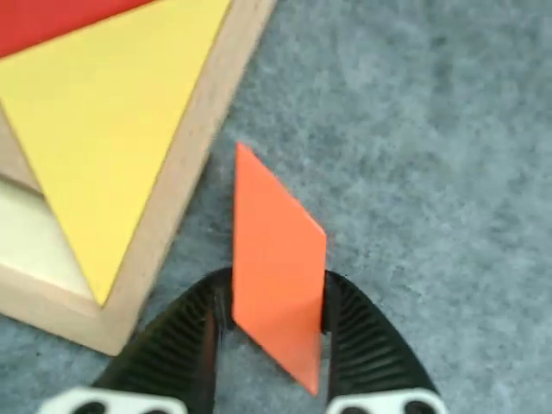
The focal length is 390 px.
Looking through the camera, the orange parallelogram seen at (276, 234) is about 106 mm away.
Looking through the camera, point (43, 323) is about 112 mm away.
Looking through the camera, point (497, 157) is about 118 mm away.
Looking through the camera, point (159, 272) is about 120 mm away.
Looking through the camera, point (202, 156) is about 107 mm away.
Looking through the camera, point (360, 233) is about 120 mm away.
